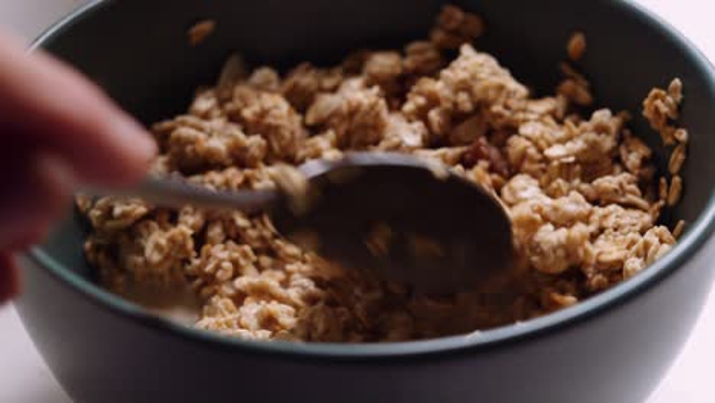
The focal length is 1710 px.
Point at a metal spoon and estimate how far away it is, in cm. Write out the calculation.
Position in the image: (376, 217)
Opposite edges: (104, 193), (511, 238)
Apparent size = sqrt((511 - 104)^2 + (238 - 193)^2) = 409 px
True size ≈ 9.5 cm
Distance from the camera = focal length * true size / apparent size = 1710 * 9.5 / 409 = 39.7 cm
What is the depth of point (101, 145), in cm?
28.3
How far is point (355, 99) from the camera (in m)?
0.434
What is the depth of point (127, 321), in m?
0.327
